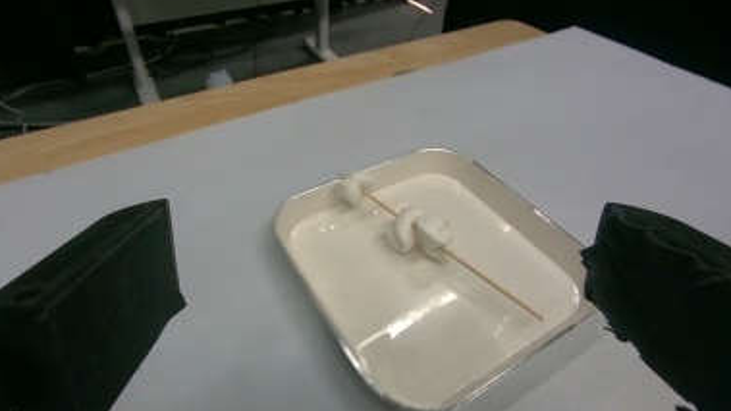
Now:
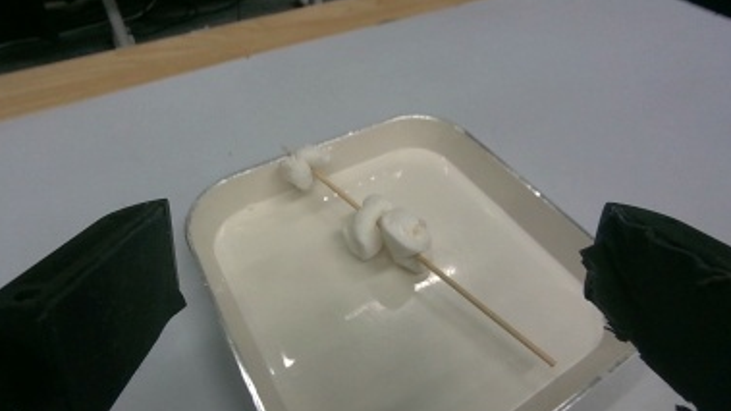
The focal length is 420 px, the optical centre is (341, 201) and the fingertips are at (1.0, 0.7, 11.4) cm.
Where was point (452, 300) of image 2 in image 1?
[468, 279]
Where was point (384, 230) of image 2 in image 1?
[419, 229]
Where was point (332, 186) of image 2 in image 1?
[376, 200]
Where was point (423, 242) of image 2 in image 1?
[447, 236]
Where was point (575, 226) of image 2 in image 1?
[562, 232]
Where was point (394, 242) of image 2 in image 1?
[426, 236]
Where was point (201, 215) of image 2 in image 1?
[282, 221]
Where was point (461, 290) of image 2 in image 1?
[475, 271]
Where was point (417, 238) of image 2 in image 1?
[443, 234]
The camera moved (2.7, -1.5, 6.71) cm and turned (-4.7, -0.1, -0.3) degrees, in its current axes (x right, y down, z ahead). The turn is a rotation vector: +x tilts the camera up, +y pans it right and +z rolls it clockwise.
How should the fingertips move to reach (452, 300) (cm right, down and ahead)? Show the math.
Same point in image 1: (468, 279)
Lens distortion: small
Without the rotation = (468, 279) rotated by (4.7, 0.1, 0.3) degrees = (467, 245)
Shift in y = 245 - 300 = -55 px
Pixels from centre = 245 - 201 = 44 px
Depth = (focal length × move down - pixels from centre × move ahead) / shift = (420 × (-1.5) - 44 × 6.71) / (-55) = (-630 - 295.24) / (-55) = -925.24 / (-55) = 16.8 cm
Right of the camera = (x - centre x) × depth / focal length = (452 - 341) × 16.8 / 420 = 4.4 cm
Down from the camera = (y - centre y) × depth / focal length = (300 - 201) × 16.8 / 420 = 4.0 cm
Offset = (right, down, depth) - fingertips = (4.4, 4.0, 16.8) - (1.0, 0.7, 11.4) = (3.4, 3.3, 5.4) cm
Would the fingertips close on that exact spot? no
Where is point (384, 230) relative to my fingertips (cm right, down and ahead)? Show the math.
Same point in image 1: (419, 229)
Lens distortion: small
Without the rotation = (419, 229) rotated by (4.7, 0.1, 0.3) degrees = (420, 195)
Shift in x = 420 - 384 = 36 px
Pixels from centre = 420 - 341 = 79 px
Depth = (focal length × move right - pixels from centre × move ahead) / shift = (420 × 2.7 - 79 × 6.71) / 36 = (1134 - 530.09) / 36 = 603.91 / 36 = 16.8 cm
Right of the camera = (x - centre x) × depth / focal length = (384 - 341) × 16.8 / 420 = 1.7 cm
Down from the camera = (y - centre y) × depth / focal length = (230 - 201) × 16.8 / 420 = 1.2 cm
Offset = (right, down, depth) - fingertips = (1.7, 1.2, 16.8) - (1.0, 0.7, 11.4) = (0.7, 0.5, 5.4) cm
Would the fingertips close on that exact spot? no
